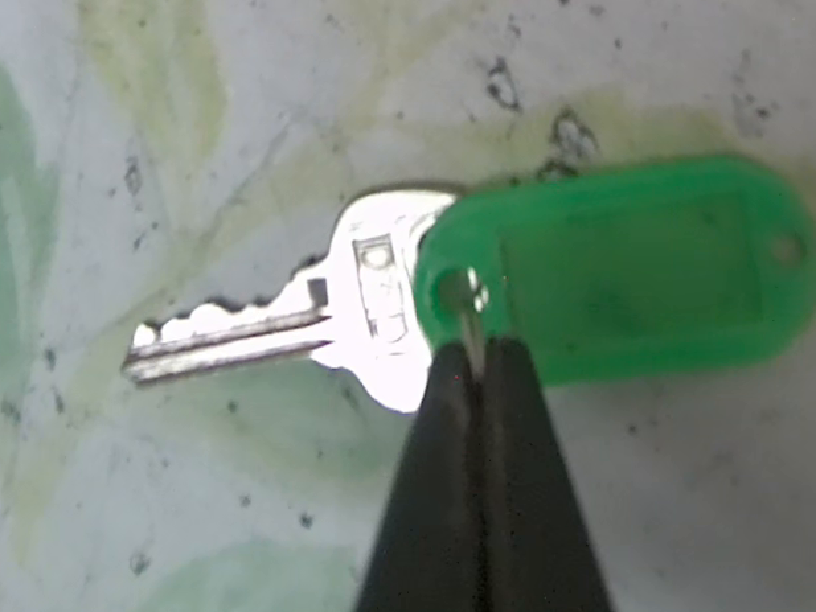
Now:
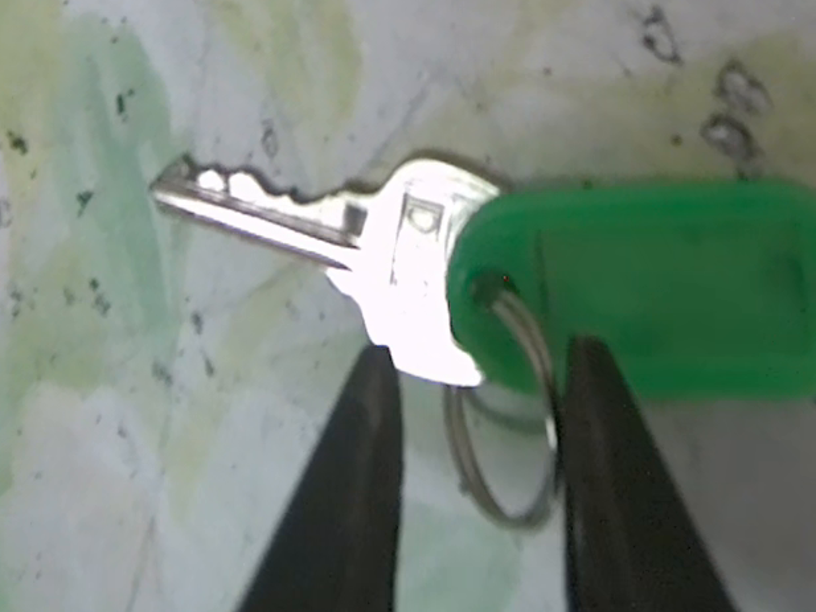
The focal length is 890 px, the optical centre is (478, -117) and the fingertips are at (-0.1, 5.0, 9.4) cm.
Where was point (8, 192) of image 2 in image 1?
out of view
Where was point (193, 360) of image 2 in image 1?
[44, 397]
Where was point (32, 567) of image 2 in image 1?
out of view
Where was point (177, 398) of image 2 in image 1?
[25, 436]
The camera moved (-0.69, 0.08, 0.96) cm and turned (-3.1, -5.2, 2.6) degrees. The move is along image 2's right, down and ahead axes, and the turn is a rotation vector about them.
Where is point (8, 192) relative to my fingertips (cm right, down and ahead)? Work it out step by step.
In image 1: out of view, so can't triangulate
Estimated depth: about 13.1 cm
Right of the camera: about -6.9 cm
Down from the camera: about 4.2 cm
From the fingertips = (right, down, depth) - fingertips = (-6.9, 4.2, 13.1) - (-0.1, 5.0, 9.4) = (-6.8, -0.8, 3.7) cm
Would closing now pinch that exact spot? no
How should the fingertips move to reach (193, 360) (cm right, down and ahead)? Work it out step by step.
In image 1: (44, 397)
Lens distortion: small, but non-square pixels can throw off triangulation
Estimated depth: about 12.4 cm
Right of the camera: about -4.0 cm
Down from the camera: about 6.2 cm
From the fingertips = (right, down, depth) - fingertips = (-4.0, 6.2, 12.4) - (-0.1, 5.0, 9.4) = (-3.9, 1.2, 3.0) cm
Would closing now pinch that exact spot? no
